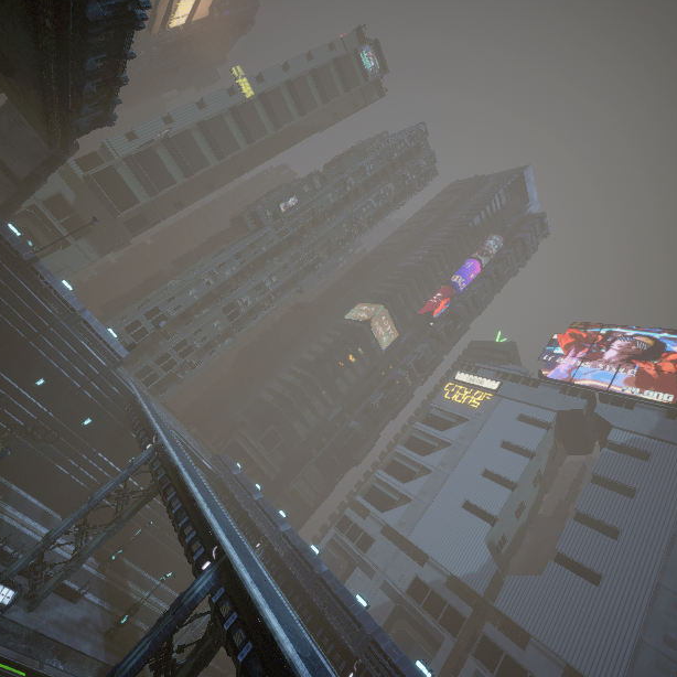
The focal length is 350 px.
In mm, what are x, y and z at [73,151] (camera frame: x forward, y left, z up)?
(29692, 22689, 15998)

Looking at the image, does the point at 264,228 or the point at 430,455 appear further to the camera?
the point at 430,455

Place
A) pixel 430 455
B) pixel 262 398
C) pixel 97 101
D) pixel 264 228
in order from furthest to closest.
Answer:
pixel 262 398 > pixel 430 455 > pixel 264 228 > pixel 97 101

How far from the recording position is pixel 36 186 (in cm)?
3150

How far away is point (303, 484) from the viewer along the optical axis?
6620cm

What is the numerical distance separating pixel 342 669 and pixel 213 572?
15034 mm

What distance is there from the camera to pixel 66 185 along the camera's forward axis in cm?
4536

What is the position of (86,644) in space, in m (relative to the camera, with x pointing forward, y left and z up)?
(24.22, 17.18, -20.84)

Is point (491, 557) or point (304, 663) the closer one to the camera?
point (304, 663)

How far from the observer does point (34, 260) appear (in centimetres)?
3069

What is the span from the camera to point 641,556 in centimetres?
4024

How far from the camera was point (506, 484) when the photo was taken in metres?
53.3

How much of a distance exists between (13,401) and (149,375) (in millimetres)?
19248

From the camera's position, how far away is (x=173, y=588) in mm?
41856

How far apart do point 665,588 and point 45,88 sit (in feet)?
217

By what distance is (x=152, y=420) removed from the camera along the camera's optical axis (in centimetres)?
2842

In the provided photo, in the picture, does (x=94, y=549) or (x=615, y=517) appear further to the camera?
(x=615, y=517)

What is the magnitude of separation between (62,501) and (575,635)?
2117 inches

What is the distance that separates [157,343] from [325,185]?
1571 inches

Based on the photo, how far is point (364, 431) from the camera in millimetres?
70929

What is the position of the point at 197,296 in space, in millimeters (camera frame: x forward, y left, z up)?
(52075, 20894, 6333)

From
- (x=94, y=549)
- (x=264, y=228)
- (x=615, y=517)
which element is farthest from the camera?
(x=264, y=228)

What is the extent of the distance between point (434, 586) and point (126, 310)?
6016 centimetres
